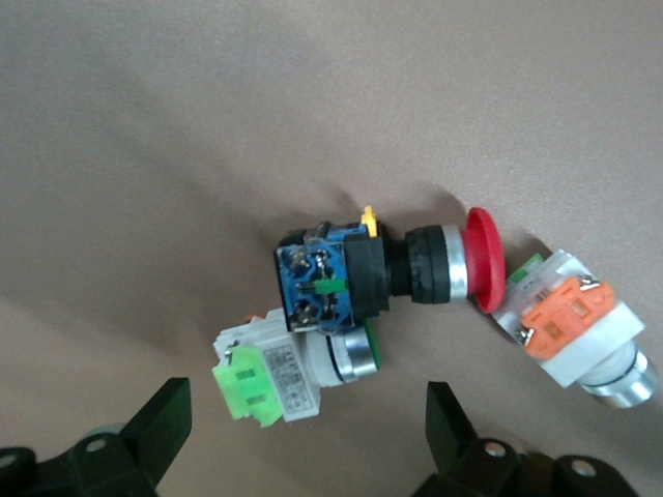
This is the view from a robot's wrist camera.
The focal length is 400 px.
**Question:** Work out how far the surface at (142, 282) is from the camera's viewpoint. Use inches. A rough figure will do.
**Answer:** 7 in

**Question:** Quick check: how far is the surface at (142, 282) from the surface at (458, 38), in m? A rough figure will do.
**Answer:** 0.16 m

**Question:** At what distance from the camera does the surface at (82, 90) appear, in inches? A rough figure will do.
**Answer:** 6 in

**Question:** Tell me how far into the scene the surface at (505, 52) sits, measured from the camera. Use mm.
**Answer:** 144 mm

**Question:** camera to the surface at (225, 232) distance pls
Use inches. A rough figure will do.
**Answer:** 6 in

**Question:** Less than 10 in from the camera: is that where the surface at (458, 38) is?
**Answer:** yes

